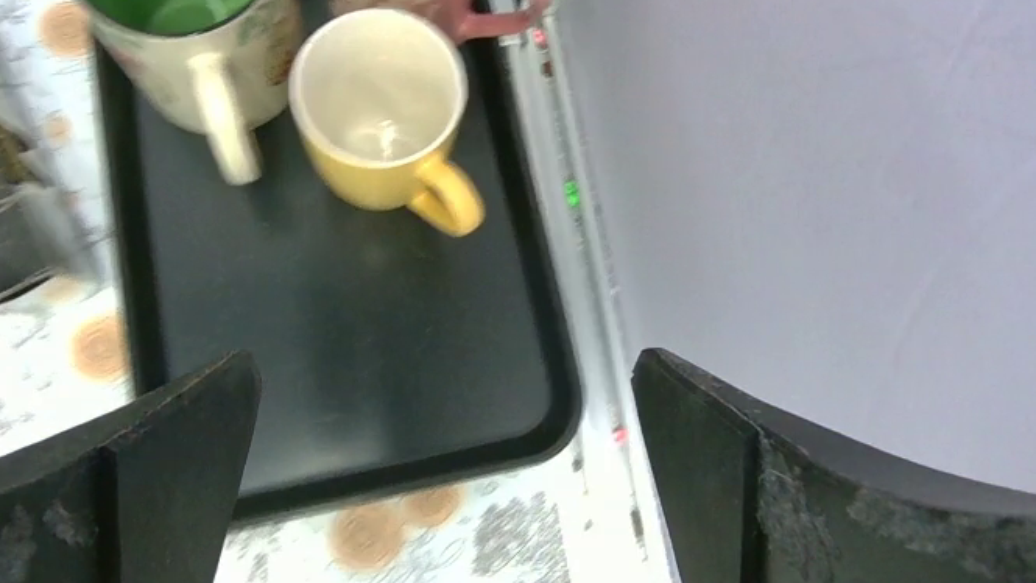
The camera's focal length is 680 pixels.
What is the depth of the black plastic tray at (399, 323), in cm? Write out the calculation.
Actual size ≈ 23.8 cm
Edge pixels: (121, 292), (543, 233)
Size in the image = √((543 − 121)² + (292 − 233)²) = 426 px
Depth = focal length × actual size / size in the image = 680 × 23.8 / 426 = 38.0 cm
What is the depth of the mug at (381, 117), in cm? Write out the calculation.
Actual size ≈ 10.1 cm
Edge pixels: (367, 9), (394, 208)
Size in the image = √((394 − 367)² + (208 − 9)²) = 201 px
Depth = focal length × actual size / size in the image = 680 × 10.1 / 201 = 34.2 cm
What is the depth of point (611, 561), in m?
0.384
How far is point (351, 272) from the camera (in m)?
0.402
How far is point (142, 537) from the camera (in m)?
0.095
